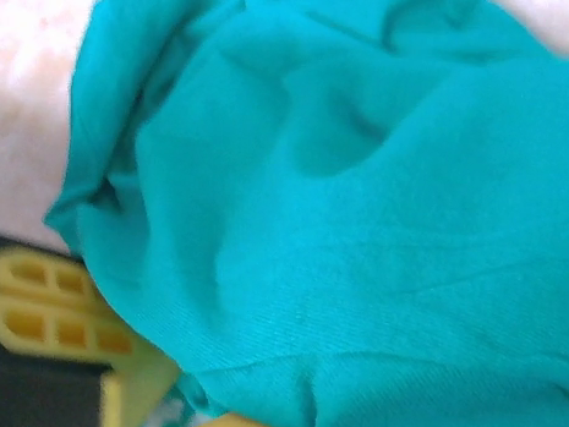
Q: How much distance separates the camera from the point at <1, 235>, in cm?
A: roughly 15.1 cm
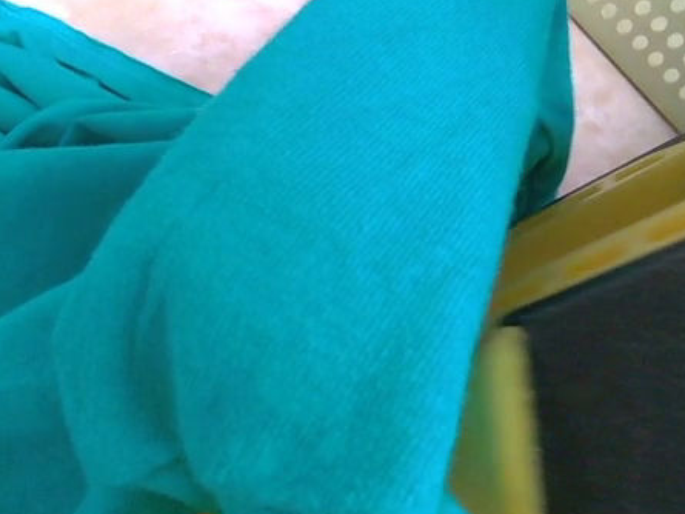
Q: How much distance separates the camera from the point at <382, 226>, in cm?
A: roughly 6.1 cm
